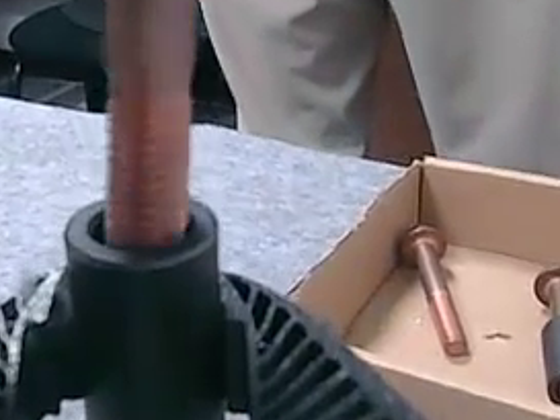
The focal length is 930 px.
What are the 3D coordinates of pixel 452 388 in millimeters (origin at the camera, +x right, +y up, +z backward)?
(52, -54, -292)

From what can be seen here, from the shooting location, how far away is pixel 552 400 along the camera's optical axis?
1.117 ft

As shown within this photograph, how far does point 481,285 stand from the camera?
0.41 meters

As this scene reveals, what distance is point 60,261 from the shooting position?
17.36 inches

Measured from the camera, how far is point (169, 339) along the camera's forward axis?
0.12 m

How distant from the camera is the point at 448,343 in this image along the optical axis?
14.23 inches

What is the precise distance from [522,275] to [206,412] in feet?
1.02

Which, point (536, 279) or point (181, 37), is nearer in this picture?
point (181, 37)

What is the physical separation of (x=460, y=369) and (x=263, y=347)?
25.6 centimetres

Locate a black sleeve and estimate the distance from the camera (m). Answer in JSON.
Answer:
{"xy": [150, 392], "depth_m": 0.118}

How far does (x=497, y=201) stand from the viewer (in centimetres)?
42.5

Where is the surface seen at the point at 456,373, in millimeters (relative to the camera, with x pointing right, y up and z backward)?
(65, -60, -355)

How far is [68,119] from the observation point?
1.952ft

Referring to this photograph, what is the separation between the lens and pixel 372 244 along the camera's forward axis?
0.40 m

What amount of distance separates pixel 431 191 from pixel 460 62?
274 mm

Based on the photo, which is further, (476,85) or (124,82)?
(476,85)

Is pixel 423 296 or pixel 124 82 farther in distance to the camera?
pixel 423 296
